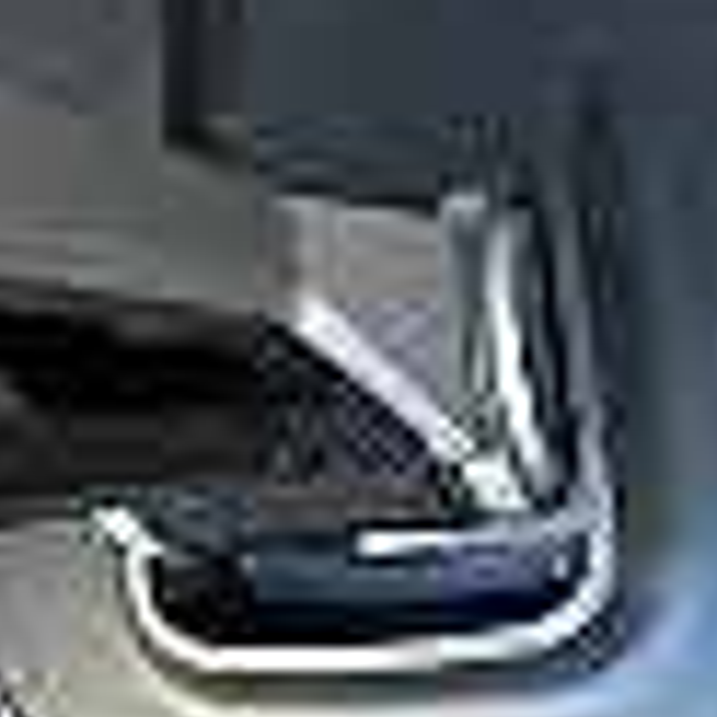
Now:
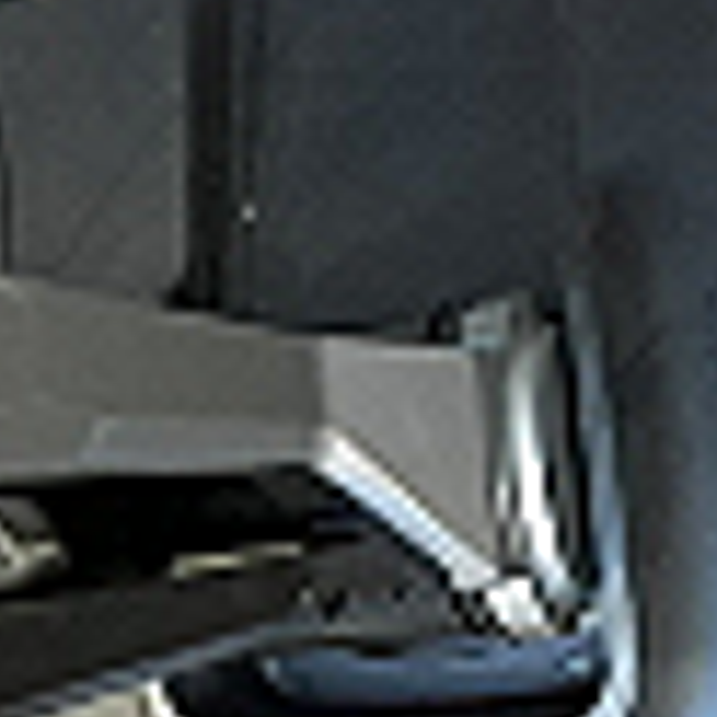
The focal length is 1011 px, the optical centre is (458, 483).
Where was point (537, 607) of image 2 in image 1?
[514, 483]
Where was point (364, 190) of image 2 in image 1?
[341, 94]
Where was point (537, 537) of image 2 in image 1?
[514, 410]
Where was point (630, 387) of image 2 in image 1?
[607, 276]
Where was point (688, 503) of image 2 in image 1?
[665, 389]
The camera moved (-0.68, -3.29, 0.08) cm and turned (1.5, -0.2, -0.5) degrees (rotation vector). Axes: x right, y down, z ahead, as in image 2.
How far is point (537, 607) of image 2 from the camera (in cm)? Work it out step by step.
Match in image 1: (514, 483)
Lens distortion: small
Without the rotation = (514, 483) rotated by (-1.5, 0.2, 0.5) degrees = (517, 510)
Shift in y = 510 − 607 = -97 px
Pixels from centre = 510 − 483 = 27 px
Depth = (focal length × move down − pixels from centre × move ahead) / shift = (1011 × (-3.29) − 27 × 0.08) / (-97) = (-3326.19 − 2.16) / (-97) = -3328.35 / (-97) = 34.3 cm
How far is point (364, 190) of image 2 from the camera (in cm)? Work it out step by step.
Match in image 1: (341, 94)
Lens distortion: small
Without the rotation = (341, 94) rotated by (-1.5, 0.2, 0.5) degrees = (349, 123)
Shift in y = 123 − 190 = -67 px
Pixels from centre = 123 − 483 = -360 px
Depth = (focal length × move down − pixels from centre × move ahead) / shift = (1011 × (-3.29) − (-360) × 0.08) / (-67) = (-3326.19 − (-28.8)) / (-67) = -3297.39 / (-67) = 49.2 cm
